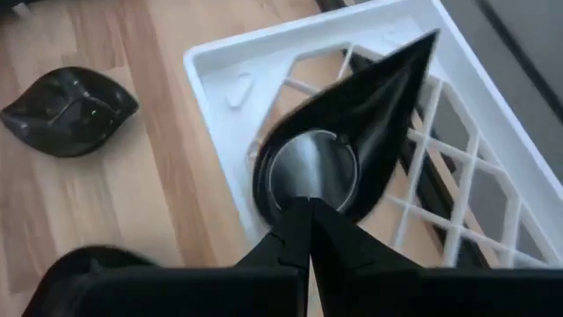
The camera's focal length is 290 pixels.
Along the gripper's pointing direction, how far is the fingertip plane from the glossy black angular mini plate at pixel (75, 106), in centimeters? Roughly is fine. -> About 16 cm.
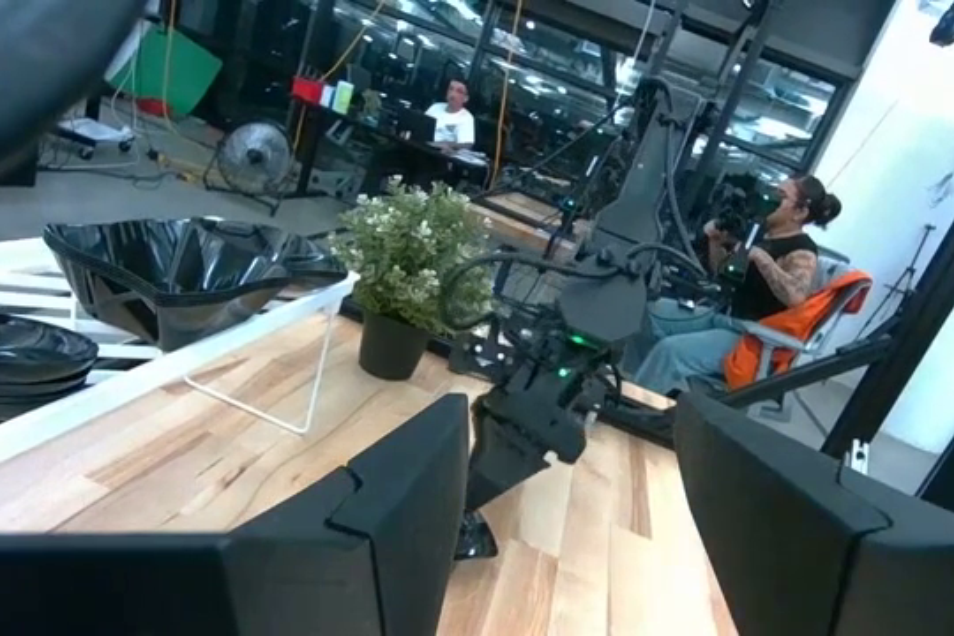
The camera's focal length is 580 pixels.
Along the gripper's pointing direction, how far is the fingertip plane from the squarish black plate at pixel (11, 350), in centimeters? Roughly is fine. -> About 10 cm.
